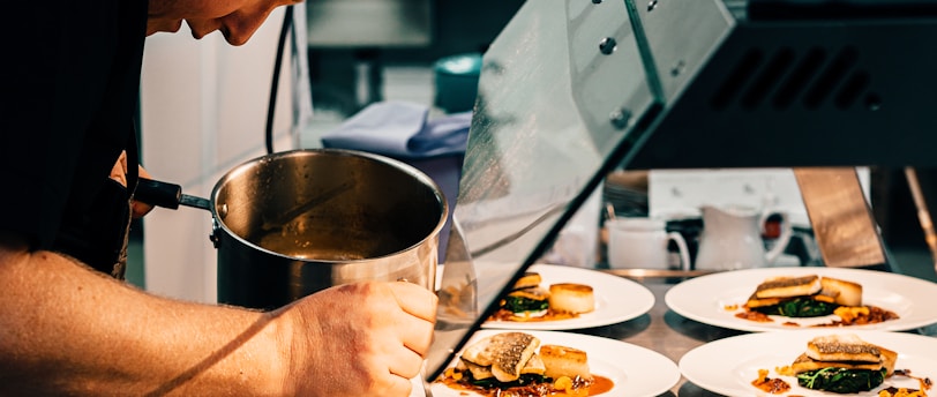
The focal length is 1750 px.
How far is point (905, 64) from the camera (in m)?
1.170
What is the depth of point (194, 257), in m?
2.202
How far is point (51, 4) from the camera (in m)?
1.283
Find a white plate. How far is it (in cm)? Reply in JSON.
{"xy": [606, 299], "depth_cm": 181.2}
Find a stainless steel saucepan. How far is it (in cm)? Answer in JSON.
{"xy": [315, 223], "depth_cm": 163.7}
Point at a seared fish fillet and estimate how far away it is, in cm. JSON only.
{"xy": [844, 354], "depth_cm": 156.8}
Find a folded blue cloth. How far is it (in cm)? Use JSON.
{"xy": [402, 132], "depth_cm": 207.6}
